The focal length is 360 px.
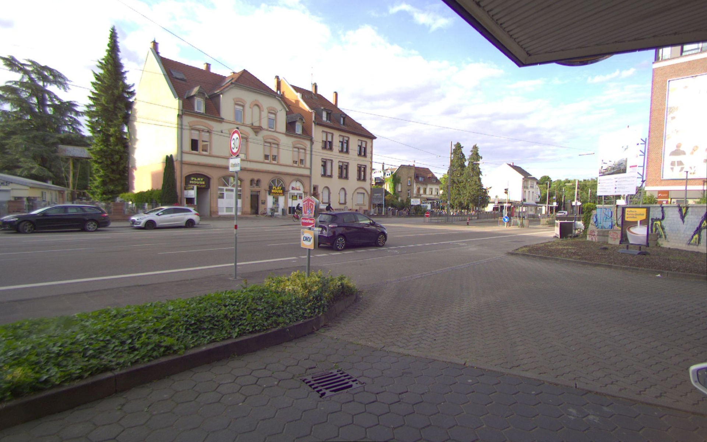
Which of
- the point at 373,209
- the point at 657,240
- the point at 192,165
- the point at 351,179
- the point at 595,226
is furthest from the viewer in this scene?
the point at 373,209

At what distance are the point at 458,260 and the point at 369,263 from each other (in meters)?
3.27

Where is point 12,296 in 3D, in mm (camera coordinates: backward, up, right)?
(-6644, -1285, -6304)

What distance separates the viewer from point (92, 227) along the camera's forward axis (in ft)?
70.1

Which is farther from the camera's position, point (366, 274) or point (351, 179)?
point (351, 179)

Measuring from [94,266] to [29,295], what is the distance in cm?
271

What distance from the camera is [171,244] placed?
1379cm

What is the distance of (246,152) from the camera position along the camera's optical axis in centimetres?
3785

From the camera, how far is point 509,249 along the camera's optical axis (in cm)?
1412

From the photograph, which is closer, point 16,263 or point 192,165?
point 16,263

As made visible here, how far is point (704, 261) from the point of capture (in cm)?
959

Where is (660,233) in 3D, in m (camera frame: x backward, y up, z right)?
(-16.10, -0.43, 13.50)

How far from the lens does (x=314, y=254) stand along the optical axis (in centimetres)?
1279

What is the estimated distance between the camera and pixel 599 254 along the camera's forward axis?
11.2 m

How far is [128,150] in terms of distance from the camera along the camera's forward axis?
3989cm

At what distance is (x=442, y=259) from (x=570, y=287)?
4969 mm

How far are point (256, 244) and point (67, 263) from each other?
6341mm

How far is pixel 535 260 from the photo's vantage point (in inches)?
456

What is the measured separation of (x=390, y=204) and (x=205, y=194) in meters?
36.1

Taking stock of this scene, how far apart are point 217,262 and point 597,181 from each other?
19.1 m

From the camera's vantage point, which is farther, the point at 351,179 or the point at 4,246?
the point at 351,179

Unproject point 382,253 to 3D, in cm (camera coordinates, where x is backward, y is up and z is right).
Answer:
(-1377, -110, 101)

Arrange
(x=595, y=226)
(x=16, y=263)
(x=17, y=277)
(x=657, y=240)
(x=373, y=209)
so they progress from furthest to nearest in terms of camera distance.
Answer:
(x=373, y=209), (x=595, y=226), (x=657, y=240), (x=16, y=263), (x=17, y=277)
